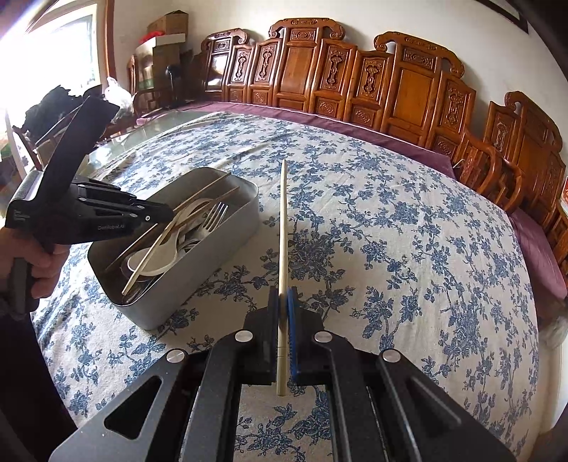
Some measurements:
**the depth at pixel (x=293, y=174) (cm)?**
38.3 cm

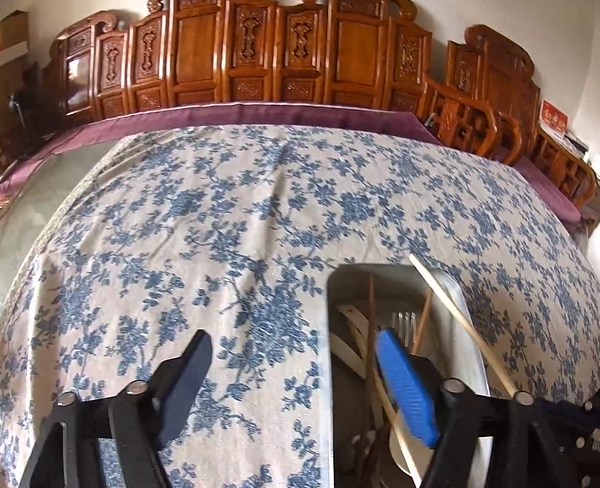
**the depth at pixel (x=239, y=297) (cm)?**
24.2 cm

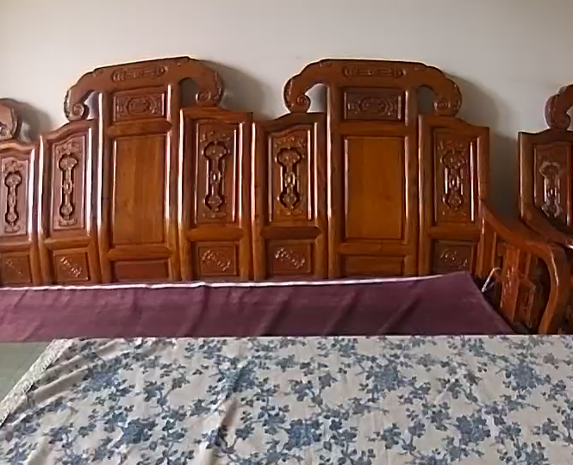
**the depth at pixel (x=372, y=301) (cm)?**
135.3 cm

